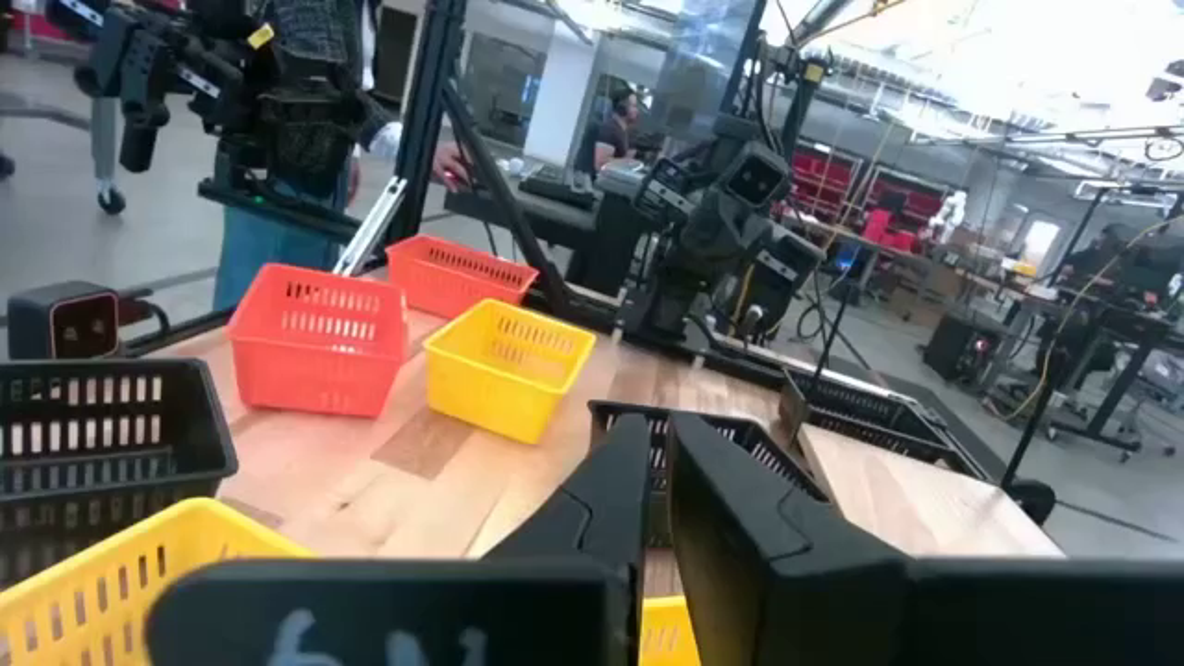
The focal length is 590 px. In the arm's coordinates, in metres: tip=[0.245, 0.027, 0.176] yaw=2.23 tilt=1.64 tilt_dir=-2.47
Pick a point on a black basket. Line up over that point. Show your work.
Black basket: pixel (117, 446)
Going straight down, the gripper lands: below the image
Offset right in the image ≈ -0.243 m
Offset up in the image ≈ 0.205 m
Image right, in the arm's axes = (cos(yaw), sin(yaw)) = (cos(2.23), sin(2.23)) = (-0.612, 0.790)
Image up, in the arm's axes = (-sin(yaw), cos(yaw)) = (-0.790, -0.612)
Move = offset right · image right + offset up · image up = -0.243 · (-0.612, 0.790) + 0.205 · (-0.790, -0.612) = (-0.013, -0.317) m
New position = tip + move = (0.245, 0.027) + (-0.013, -0.317) = (0.232, -0.290) m
Distance to move = √((-0.013)² + (-0.317)²) = 0.317 m
Lined up before moving (within 0.02 m)? 0.317 ≥ 0.02, so no
